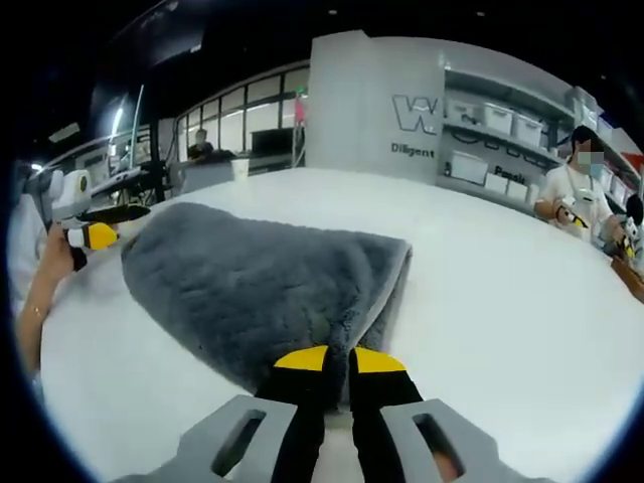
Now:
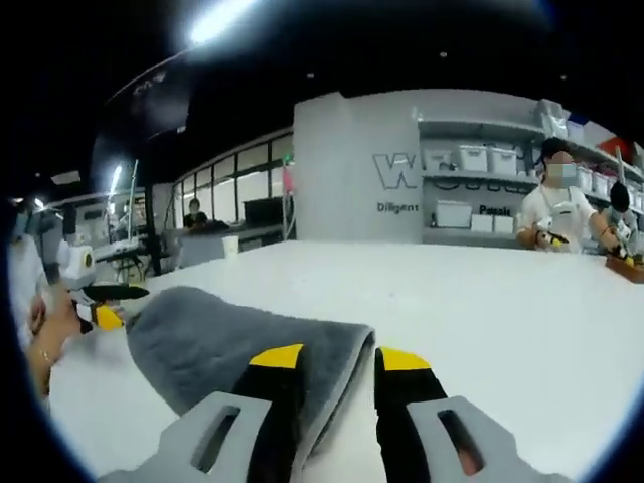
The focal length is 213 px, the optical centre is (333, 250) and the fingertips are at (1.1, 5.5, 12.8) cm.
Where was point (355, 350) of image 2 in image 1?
[395, 266]
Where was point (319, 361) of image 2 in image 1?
[352, 276]
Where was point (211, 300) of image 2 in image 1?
[220, 216]
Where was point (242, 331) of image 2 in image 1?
[260, 245]
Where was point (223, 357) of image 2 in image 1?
[243, 272]
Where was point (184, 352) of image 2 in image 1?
[194, 272]
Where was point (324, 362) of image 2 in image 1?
[359, 277]
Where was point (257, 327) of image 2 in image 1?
[277, 240]
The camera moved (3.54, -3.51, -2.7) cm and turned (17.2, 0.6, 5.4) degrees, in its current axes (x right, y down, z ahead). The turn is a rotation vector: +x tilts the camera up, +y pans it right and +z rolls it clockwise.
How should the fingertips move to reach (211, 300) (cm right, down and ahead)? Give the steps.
Match in image 1: (220, 216)
Lens distortion: too large to triangulate
Depth: about 29.7 cm
Right of the camera: about -19.7 cm
Down from the camera: about 8.0 cm
From the fingertips = (right, down, depth) - fingertips = (-19.7, 8.0, 29.7) - (1.1, 5.5, 12.8) = (-20.8, 2.5, 16.9) cm
Between the fingers? no
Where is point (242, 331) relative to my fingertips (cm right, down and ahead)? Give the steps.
Match in image 1: (260, 245)
Lens distortion: too large to triangulate
Depth: about 22.9 cm
Right of the camera: about -11.1 cm
Down from the camera: about 9.8 cm
From the fingertips = (right, down, depth) - fingertips = (-11.1, 9.8, 22.9) - (1.1, 5.5, 12.8) = (-12.2, 4.3, 10.1) cm
Between the fingers? no
